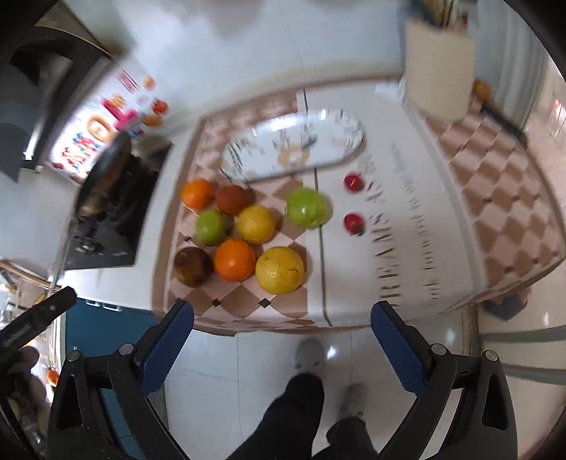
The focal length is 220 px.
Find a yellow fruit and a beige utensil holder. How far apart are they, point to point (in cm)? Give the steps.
Yellow fruit: pixel (279, 269), depth: about 25.4 cm
Beige utensil holder: pixel (437, 93), depth: about 26.5 cm
Offset in the image plane: about 43.6 cm
Depth offset = 26.5 - 25.4 = 1.1 cm
Straight-line distance = sqrt(offset in the image plane^2 + depth offset^2) = sqrt(43.6^2 + 1.1^2) = 43.6 cm
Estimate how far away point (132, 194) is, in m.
0.488
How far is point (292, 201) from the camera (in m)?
0.291
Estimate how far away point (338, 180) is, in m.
0.330
